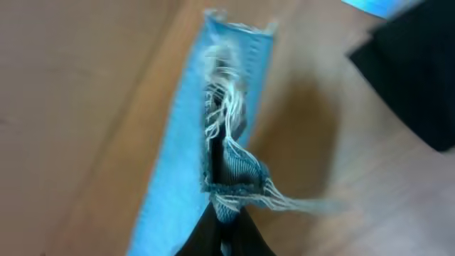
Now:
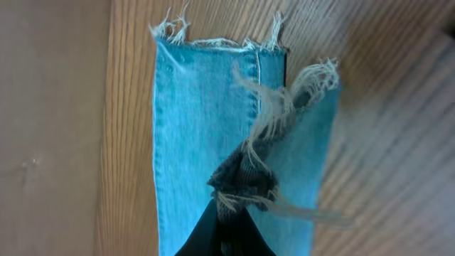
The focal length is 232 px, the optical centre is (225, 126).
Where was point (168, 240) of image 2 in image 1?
[161, 159]
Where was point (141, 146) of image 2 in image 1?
[168, 83]
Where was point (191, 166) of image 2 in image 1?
[199, 101]
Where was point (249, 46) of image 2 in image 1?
[257, 35]
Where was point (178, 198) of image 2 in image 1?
[181, 125]
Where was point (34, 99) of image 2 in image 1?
[122, 27]
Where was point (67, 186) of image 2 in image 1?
[104, 98]
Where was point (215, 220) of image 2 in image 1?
on the gripper
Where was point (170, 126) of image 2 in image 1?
[194, 73]
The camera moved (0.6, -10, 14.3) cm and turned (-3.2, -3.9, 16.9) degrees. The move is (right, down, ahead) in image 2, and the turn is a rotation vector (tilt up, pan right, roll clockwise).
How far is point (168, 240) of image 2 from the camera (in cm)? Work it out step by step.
In image 1: (161, 159)
Lens distortion: small
With the camera's turn undone = (161, 159) rotated by (3.2, 3.9, -16.9) degrees = (188, 160)
Parallax in y = 160 - 240 = -80 px
Pixels from centre = 160 - 126 = 34 px
Depth = (focal length × move down - pixels from centre × move ahead) / parallax = (232 × (-10) - 34 × 14.3) / (-80) = (-2320 - 486.2) / (-80) = -2806.2 / (-80) = 35.1 cm
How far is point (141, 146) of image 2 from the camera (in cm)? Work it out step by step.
In image 1: (168, 83)
Lens distortion: small
With the camera's turn undone = (168, 83) rotated by (3.2, 3.9, -16.9) degrees = (172, 87)
Parallax in y = 87 - 146 = -59 px
Pixels from centre = 87 - 126 = -39 px
Depth = (focal length × move down - pixels from centre × move ahead) / parallax = (232 × (-10) - (-39) × 14.3) / (-59) = (-2320 - (-557.7)) / (-59) = -1762.3 / (-59) = 29.9 cm
